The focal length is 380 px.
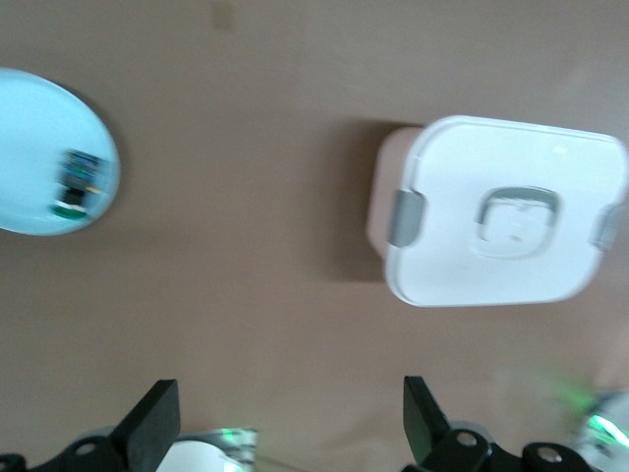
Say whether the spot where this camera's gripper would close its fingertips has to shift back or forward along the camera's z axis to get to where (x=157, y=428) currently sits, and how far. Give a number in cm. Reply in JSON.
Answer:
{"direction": "back", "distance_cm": 3.5}

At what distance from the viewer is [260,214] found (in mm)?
546

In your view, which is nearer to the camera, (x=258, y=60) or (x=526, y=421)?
(x=258, y=60)

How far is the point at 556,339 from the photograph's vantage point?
32.07 inches

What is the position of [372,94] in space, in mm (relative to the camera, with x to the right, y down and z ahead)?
(77, -202, 527)

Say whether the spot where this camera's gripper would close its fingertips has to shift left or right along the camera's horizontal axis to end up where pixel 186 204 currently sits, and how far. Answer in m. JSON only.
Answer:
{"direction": "left", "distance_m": 0.167}

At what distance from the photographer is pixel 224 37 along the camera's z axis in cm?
45.6

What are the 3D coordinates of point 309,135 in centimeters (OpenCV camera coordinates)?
(-1.2, -14.4, 52.4)

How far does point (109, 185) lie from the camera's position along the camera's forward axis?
0.466 meters

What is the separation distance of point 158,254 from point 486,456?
50.6 centimetres

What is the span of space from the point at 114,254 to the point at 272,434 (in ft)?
1.414

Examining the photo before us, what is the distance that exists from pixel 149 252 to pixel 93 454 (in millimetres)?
459

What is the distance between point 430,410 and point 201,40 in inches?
18.68

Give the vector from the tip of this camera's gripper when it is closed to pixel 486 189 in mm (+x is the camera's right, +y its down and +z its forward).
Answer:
(212, -123, 288)

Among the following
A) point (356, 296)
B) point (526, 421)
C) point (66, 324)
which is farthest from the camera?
point (526, 421)

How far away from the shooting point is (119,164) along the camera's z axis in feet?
1.558

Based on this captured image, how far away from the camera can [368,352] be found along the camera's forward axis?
0.688m

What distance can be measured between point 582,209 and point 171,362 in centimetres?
63.5

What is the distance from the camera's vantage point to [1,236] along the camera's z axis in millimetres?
469

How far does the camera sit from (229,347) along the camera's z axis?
610 millimetres

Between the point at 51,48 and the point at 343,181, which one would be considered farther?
the point at 343,181

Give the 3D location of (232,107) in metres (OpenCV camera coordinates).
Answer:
(-0.109, -0.170, 0.486)

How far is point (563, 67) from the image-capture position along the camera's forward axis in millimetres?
588

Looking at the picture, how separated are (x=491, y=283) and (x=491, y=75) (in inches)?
12.18

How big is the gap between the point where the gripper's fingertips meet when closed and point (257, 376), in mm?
515

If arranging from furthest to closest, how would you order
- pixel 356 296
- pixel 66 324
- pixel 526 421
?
pixel 526 421 → pixel 356 296 → pixel 66 324

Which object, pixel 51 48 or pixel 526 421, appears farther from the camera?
pixel 526 421
